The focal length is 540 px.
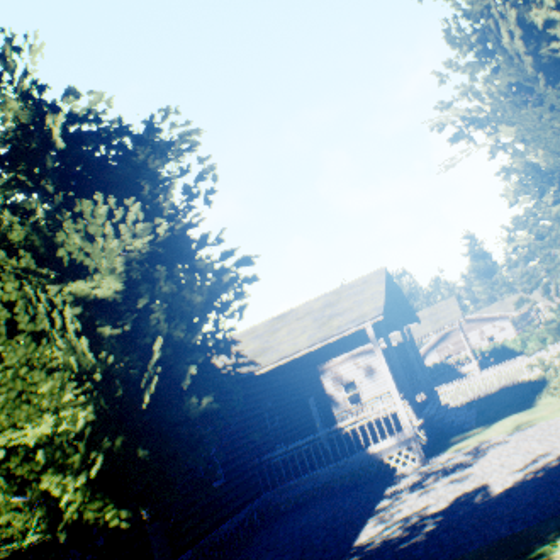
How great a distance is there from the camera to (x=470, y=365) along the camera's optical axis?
4277cm

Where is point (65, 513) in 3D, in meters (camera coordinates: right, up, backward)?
(-1.91, -2.09, -6.05)

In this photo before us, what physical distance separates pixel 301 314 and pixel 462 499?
1121 centimetres

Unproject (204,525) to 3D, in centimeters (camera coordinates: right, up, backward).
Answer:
(-160, -571, -1496)

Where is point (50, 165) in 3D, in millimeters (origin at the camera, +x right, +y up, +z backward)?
(-2585, 1388, -6722)

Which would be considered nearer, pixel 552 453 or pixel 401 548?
pixel 401 548

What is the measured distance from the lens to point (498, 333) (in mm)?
56949

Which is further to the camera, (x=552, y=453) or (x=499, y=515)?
(x=552, y=453)

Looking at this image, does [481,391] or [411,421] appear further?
[481,391]

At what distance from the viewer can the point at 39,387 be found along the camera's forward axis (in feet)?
19.0

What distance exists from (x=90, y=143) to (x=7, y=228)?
53.0 inches

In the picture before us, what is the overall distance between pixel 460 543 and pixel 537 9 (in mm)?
8043

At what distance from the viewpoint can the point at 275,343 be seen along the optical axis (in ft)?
64.3

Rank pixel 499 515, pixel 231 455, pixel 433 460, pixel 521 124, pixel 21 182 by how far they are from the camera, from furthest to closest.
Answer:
pixel 231 455 → pixel 433 460 → pixel 499 515 → pixel 21 182 → pixel 521 124

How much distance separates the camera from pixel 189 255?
740 centimetres

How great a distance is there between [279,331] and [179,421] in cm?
1450

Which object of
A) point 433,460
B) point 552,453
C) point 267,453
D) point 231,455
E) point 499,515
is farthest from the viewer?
point 267,453

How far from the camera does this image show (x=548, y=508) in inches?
352

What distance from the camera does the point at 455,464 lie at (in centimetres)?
1467

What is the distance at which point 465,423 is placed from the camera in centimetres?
1978

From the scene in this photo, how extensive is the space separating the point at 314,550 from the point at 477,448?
19.5 ft

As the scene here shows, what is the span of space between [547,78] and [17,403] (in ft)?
22.0

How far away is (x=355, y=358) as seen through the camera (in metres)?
36.0
